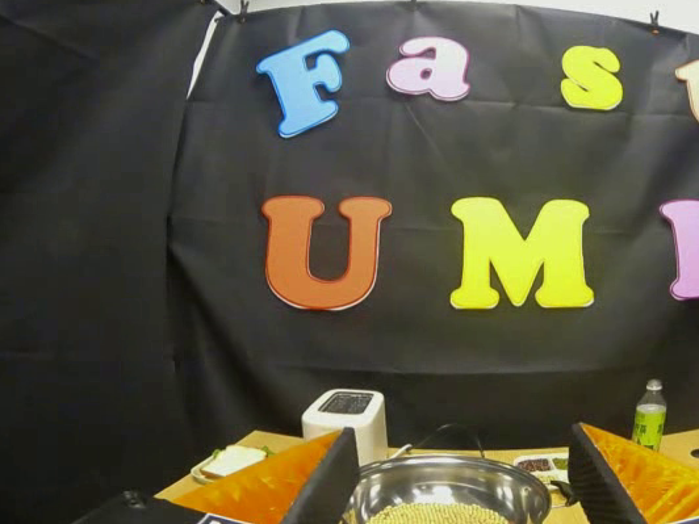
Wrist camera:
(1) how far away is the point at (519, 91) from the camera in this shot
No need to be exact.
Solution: ~0.94m
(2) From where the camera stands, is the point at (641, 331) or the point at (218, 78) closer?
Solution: The point at (641, 331)
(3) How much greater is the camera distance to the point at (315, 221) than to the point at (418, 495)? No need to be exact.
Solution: ~0.49m
